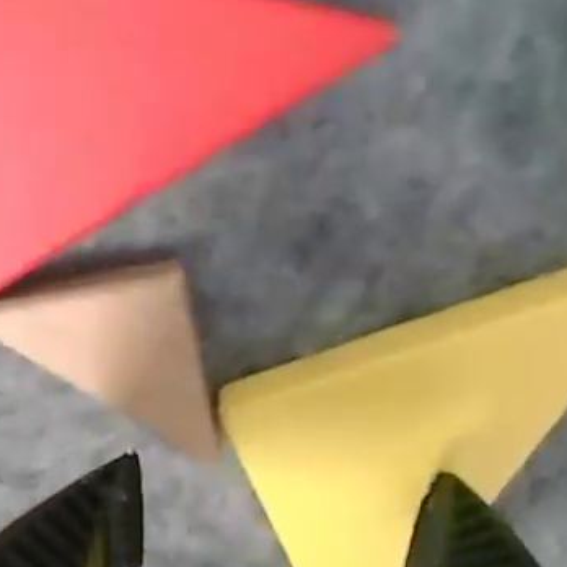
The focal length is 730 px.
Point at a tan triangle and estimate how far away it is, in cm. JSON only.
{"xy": [113, 347], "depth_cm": 11.1}
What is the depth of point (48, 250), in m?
0.101
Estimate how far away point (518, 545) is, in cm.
10.2
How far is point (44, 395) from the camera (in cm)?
12.5
